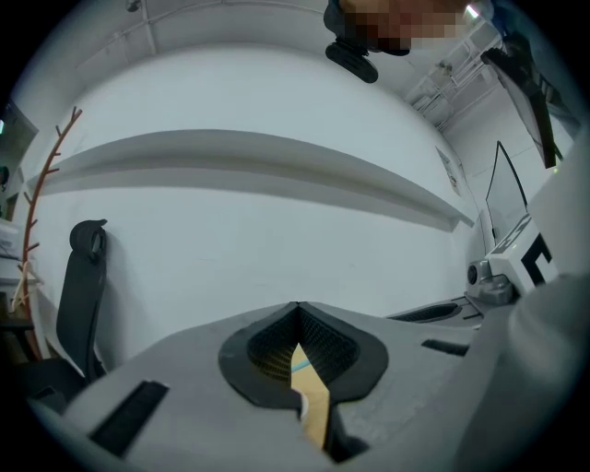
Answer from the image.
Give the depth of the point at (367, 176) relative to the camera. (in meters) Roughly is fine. About 0.64 meters
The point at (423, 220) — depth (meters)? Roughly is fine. About 0.84 meters
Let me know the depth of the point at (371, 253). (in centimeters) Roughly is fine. About 64 centimeters
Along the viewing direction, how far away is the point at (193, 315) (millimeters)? About 400 millimeters
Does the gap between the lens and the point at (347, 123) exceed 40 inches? No
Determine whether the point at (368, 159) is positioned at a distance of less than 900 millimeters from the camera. Yes
